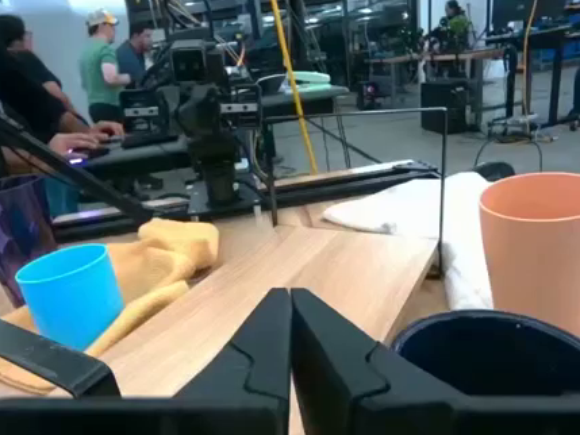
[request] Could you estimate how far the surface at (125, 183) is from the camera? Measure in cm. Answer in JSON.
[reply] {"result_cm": 113.2}
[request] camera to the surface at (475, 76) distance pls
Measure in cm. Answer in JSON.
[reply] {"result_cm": 409.0}
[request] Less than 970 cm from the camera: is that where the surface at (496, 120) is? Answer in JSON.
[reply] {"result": true}
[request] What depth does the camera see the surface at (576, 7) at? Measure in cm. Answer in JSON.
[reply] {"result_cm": 375.3}
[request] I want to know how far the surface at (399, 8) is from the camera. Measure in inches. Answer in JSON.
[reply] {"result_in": 181.4}
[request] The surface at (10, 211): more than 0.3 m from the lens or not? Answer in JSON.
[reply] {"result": true}
